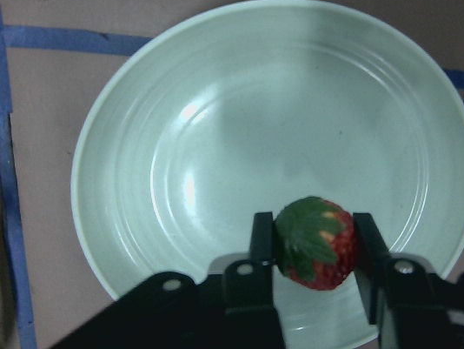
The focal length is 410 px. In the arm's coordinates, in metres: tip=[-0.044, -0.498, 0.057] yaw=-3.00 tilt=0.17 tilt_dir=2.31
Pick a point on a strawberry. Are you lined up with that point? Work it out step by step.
Strawberry: at (315, 246)
Spot straight below the gripper: (314, 237)
Offset right in the picture ≈ -0.003 m
Offset up in the picture ≈ 0.013 m (measured in the arm's xy plane; from this camera angle, the point appears below the landing spot)
Picture right, in the arm's axes = (cos(yaw), sin(yaw)) = (cos(-3.00), sin(-3.00)) = (-0.990, -0.141)
Picture up, in the arm's axes = (-sin(yaw), cos(yaw)) = (0.141, -0.990)
Move = offset right · picture right + offset up · picture up = -0.003 · (-0.990, -0.141) + 0.013 · (0.141, -0.990) = (0.005, -0.012) m
Target = tip + move = (-0.044, -0.498) + (0.005, -0.012) = (-0.039, -0.510) m
Length of the move = √(0.005² + (-0.012)²) = 0.013 m
Lined up (within 0.02 m)? 0.013 < 0.02, so yes
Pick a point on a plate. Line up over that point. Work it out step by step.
Plate: at (263, 104)
Spot straight below the gripper: (314, 237)
Offset right in the picture ≈ -0.017 m
Offset up in the picture ≈ 0.040 m
Picture right, in the arm's axes = (cos(yaw), sin(yaw)) = (cos(-3.00), sin(-3.00)) = (-0.990, -0.141)
Picture up, in the arm's axes = (-sin(yaw), cos(yaw)) = (0.141, -0.990)
Move = offset right · picture right + offset up · picture up = -0.017 · (-0.990, -0.141) + 0.040 · (0.141, -0.990) = (0.022, -0.037) m
Target = tip + move = (-0.044, -0.498) + (0.022, -0.037) = (-0.022, -0.535) m
Length of the move = √(0.022² + (-0.037)²) = 0.043 m
Lined up already (within 0.02 m)? 0.043 ≥ 0.02, so no
